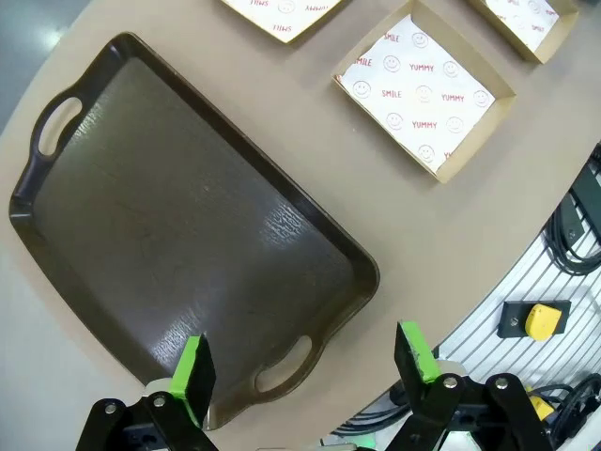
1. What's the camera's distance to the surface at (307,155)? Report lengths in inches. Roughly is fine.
About 13 in
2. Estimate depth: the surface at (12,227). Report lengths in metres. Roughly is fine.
About 0.36 m
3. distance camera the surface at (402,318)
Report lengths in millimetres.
About 337 mm
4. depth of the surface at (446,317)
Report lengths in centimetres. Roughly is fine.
About 33 cm
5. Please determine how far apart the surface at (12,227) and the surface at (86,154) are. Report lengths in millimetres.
About 181 mm
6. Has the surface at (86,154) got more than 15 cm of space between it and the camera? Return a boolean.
True
